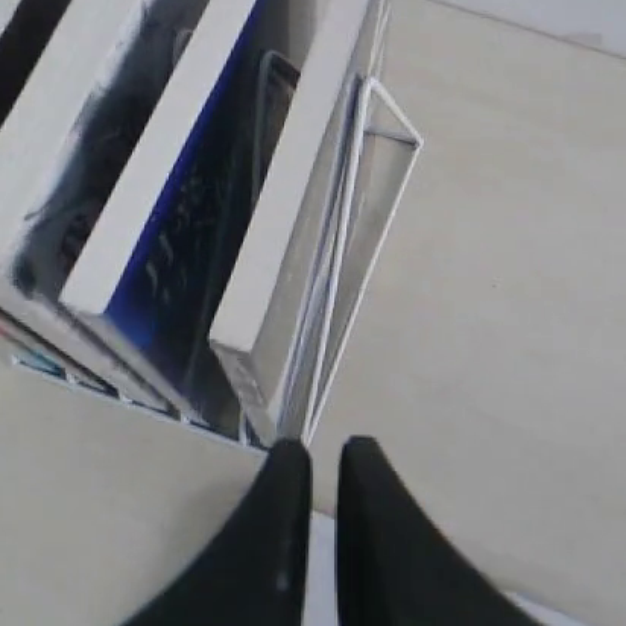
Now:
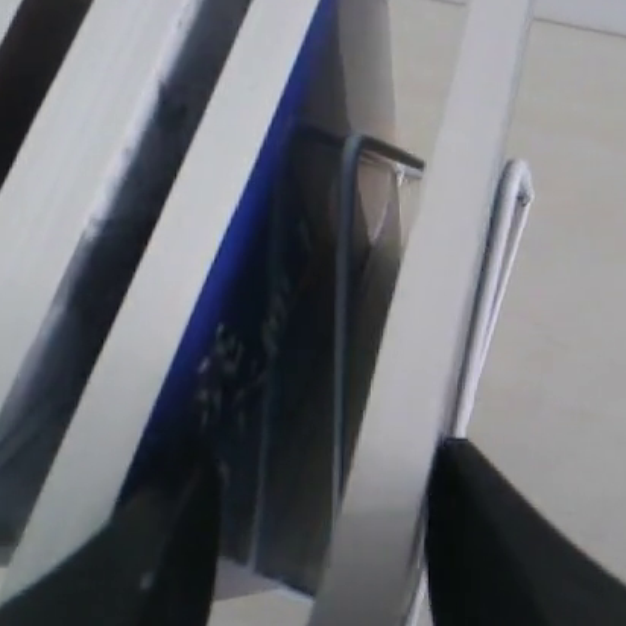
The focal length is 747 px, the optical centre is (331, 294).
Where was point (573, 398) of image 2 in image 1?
[440, 298]
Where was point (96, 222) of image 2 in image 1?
[101, 87]
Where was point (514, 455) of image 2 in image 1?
[391, 337]
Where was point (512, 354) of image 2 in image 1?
[397, 263]
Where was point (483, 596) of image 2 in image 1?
on the gripper
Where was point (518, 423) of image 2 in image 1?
[397, 314]
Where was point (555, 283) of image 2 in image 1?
[435, 210]
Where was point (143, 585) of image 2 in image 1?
on the gripper
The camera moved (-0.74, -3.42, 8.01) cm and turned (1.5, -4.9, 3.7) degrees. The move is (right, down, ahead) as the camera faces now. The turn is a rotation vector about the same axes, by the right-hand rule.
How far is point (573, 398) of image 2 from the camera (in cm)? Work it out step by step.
Same point in image 1: (440, 298)
Lens distortion: small
Corrected for the turn = (440, 298) rotated by (-1.5, 4.9, -3.7) degrees = (507, 309)
Disparity in y = 309 - 398 = -89 px
Pixels from centre = 309 - 294 = 15 px
Depth = (focal length × move down - pixels from centre × move ahead) / disparity = (747 × (-3.42) - 15 × 8.01) / (-89) = (-2554.74 - 120.15) / (-89) = -2674.89 / (-89) = 30.1 cm
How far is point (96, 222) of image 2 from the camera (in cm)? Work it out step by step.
Same point in image 1: (101, 87)
Lens distortion: small
Corrected for the turn = (101, 87) rotated by (-1.5, 4.9, -3.7) degrees = (159, 125)
Disparity in y = 125 - 222 = -97 px
Pixels from centre = 125 - 294 = -169 px
Depth = (focal length × move down - pixels from centre × move ahead) / disparity = (747 × (-3.42) - (-169) × 8.01) / (-97) = (-2554.74 - (-1353.69)) / (-97) = -1201.05 / (-97) = 12.4 cm
